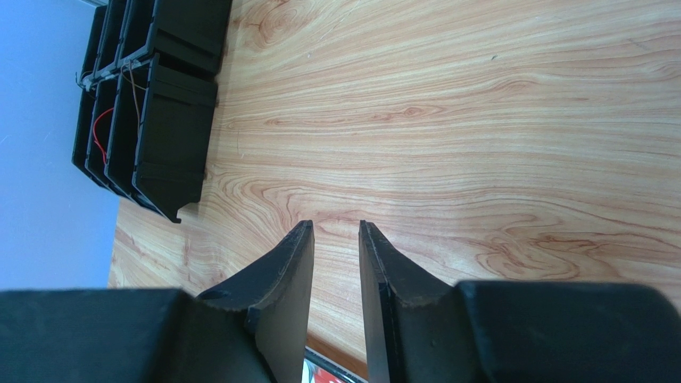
[request] How far does the camera sit from the spot at pixel column 260, row 35?
A: 36 centimeters B: 19 centimeters
[reply] A
[request] distance camera the spot at pixel column 27, row 156
A: 20 centimeters B: 42 centimeters C: 29 centimeters D: 60 centimeters
[reply] D
[request] How far away does the spot at pixel column 63, row 183 sit from the point where this was shot?
A: 672 centimeters B: 306 centimeters C: 63 centimeters D: 139 centimeters
[reply] C
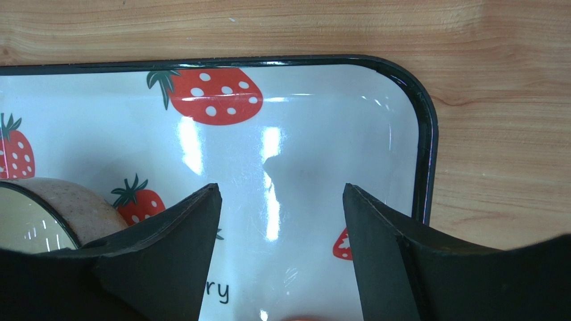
[request] How far does the camera sit from the spot at pixel column 246, row 206?
A: 12 centimeters B: 7 centimeters C: 20 centimeters
[reply] C
[request] distance camera the spot at pixel column 66, row 290
A: 9 centimeters B: 5 centimeters C: 26 centimeters D: 15 centimeters
[reply] B
[request] How far away does the spot at pixel column 173, row 286 sit from the point where this was shot?
A: 9 centimeters B: 5 centimeters
[reply] A
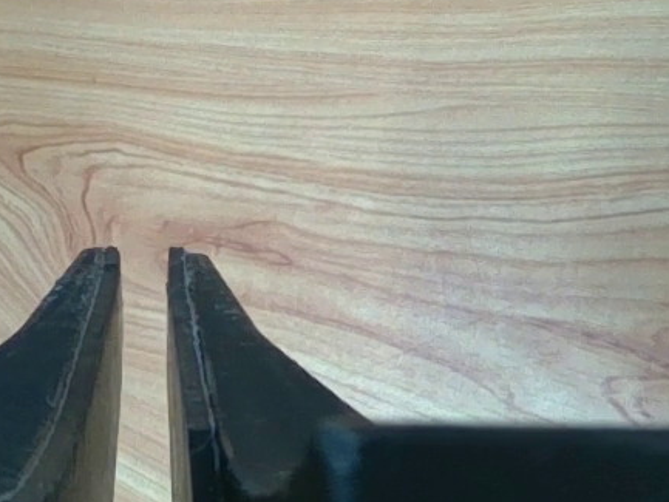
[request] How far does the camera sit from the spot at pixel column 436, row 312?
A: 70 centimeters B: 39 centimeters C: 21 centimeters D: 128 centimeters
[reply] C
[request] distance camera the spot at pixel column 102, row 223
A: 6 centimeters B: 13 centimeters C: 29 centimeters
[reply] C
[request] How far away does the spot at pixel column 410, row 113 sit from the point where this was shot?
A: 5 centimeters B: 13 centimeters C: 8 centimeters D: 22 centimeters
[reply] D
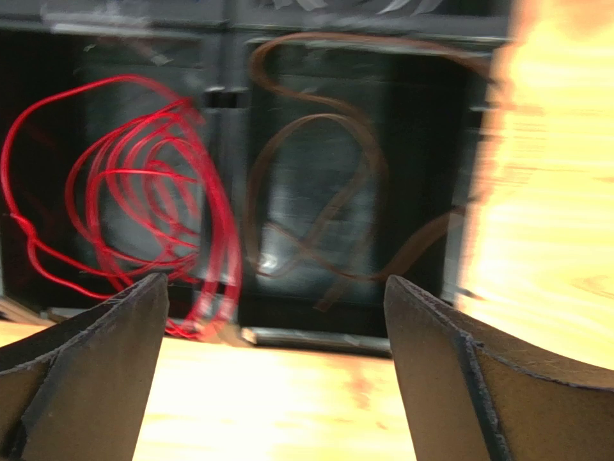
[request] How far does the camera sit from the spot at pixel column 577, row 220?
A: 14 centimeters B: 28 centimeters C: 3 centimeters D: 7 centimeters
[reply] B
[request] distance camera the spot at pixel column 520, row 294
A: 16 centimeters B: 8 centimeters C: 29 centimeters D: 52 centimeters
[reply] C
[request] How far away does the spot at pixel column 587, row 273 sit from the point where this was shot?
A: 56 centimeters B: 28 centimeters C: 219 centimeters D: 111 centimeters
[reply] B
